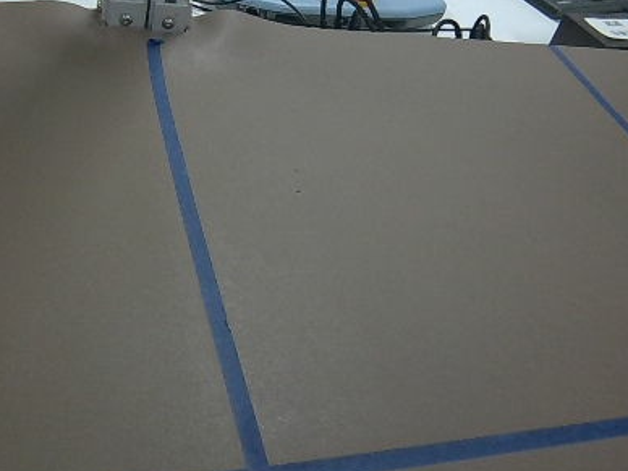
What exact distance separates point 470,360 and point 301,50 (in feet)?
1.02

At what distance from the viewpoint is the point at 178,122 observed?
1.649 feet

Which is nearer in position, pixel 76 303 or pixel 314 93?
pixel 76 303

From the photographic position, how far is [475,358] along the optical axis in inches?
16.41

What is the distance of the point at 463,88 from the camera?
24.97 inches

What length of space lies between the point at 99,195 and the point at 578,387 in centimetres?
28.9

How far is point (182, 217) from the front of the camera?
1.437ft

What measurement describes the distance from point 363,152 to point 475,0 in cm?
61.3

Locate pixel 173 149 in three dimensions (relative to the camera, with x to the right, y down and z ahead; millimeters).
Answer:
(-91, -55, 480)

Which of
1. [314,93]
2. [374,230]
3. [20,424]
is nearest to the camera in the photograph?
[20,424]

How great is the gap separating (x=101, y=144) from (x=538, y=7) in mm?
810

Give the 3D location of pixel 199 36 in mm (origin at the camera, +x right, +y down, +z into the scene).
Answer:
(-91, -159, 586)

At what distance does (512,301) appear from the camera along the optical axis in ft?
1.50

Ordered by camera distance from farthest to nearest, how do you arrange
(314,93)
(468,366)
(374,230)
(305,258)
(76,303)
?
1. (314,93)
2. (374,230)
3. (305,258)
4. (468,366)
5. (76,303)

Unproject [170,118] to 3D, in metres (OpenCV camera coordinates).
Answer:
(-0.097, -0.079, 0.503)

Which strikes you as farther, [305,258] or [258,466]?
[305,258]

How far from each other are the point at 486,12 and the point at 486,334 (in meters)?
0.71

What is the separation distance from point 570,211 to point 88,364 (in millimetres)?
352

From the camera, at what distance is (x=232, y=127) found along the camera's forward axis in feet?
1.69

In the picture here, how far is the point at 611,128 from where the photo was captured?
64.5 centimetres

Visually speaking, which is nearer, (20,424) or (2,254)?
(20,424)

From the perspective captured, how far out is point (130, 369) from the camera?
0.36 meters

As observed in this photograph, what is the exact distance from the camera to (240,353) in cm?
37.9
